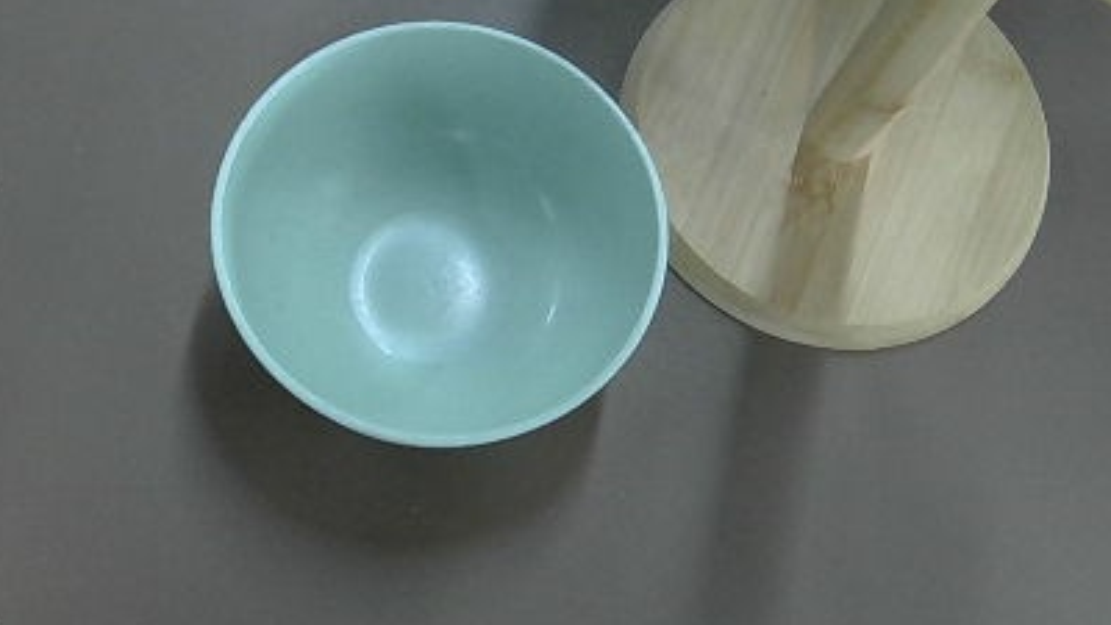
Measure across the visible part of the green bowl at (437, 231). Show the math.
Actual span ≈ 13.4 cm
Edge pixels: (209, 236), (667, 236)
Apparent span = 667 − 209 = 458 px
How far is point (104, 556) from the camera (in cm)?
40.0
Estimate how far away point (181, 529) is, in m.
0.40
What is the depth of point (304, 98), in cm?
39.5
